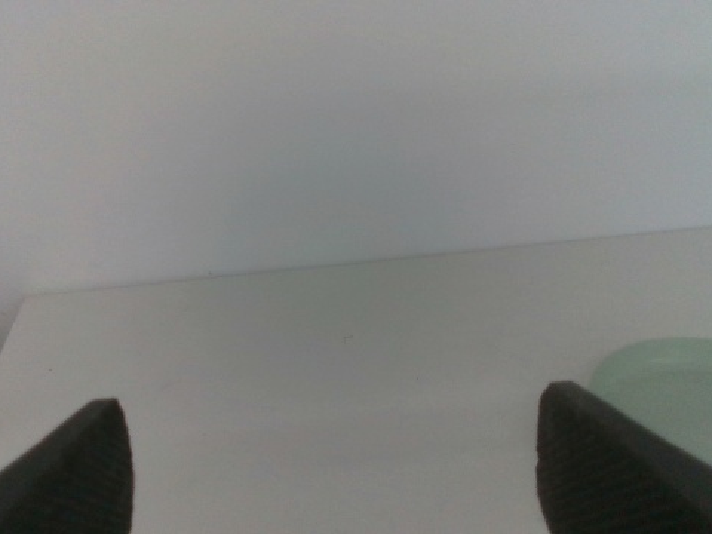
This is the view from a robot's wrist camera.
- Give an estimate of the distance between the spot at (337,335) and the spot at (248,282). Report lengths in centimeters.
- ~12.5 centimetres
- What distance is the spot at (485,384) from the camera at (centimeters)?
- ~51.1 centimetres
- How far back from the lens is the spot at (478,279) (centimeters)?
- ~64.0 centimetres
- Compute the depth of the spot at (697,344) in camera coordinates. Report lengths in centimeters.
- ~54.2 centimetres
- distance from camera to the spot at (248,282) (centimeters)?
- ~64.3 centimetres
